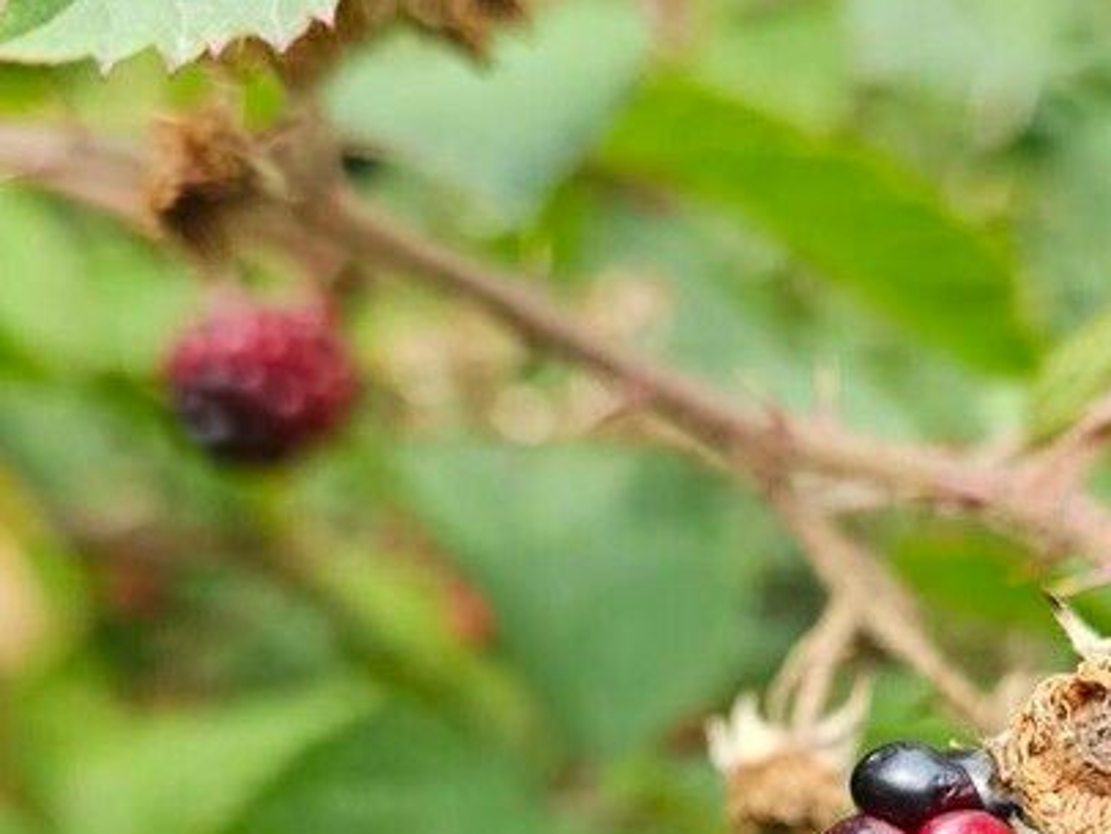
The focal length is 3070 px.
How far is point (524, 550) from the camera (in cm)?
25.4
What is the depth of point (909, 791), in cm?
14.5
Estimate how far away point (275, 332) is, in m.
0.21
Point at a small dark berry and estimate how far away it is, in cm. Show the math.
Location: (261, 381)
Opposite edges: (173, 400), (351, 365)
Size in the image = √((351 - 173)² + (400 - 365)²) = 181 px
Physical size ≈ 1.3 cm
Depth = focal length × physical size / size in the image = 3070 × 1.3 / 181 = 22.0 cm
